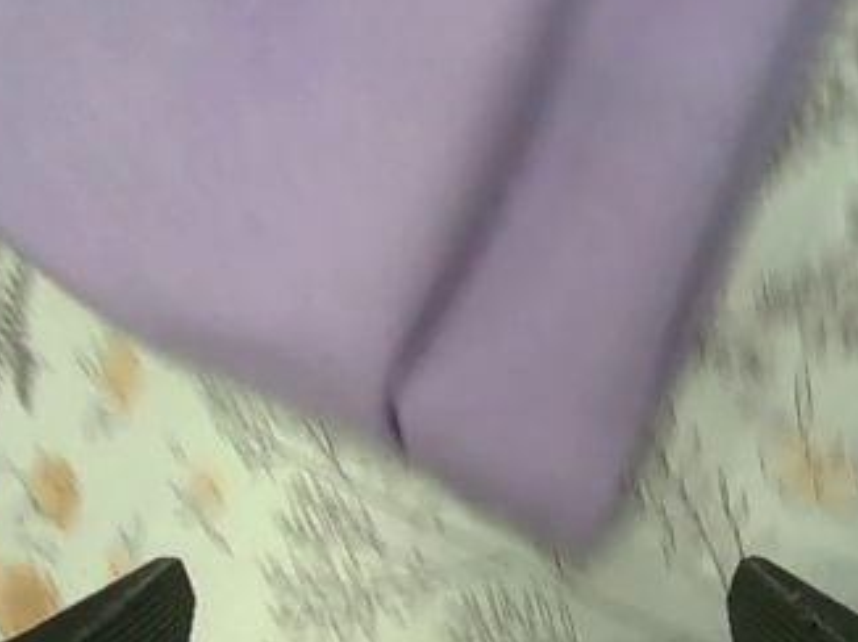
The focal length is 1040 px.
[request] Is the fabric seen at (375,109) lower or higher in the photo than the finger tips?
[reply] In the photo, the fabric seen at (375,109) appears higher than the finger tips.
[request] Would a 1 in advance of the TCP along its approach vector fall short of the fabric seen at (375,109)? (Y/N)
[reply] Y
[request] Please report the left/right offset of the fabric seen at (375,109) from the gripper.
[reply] Maybe 0.6 in to the left.
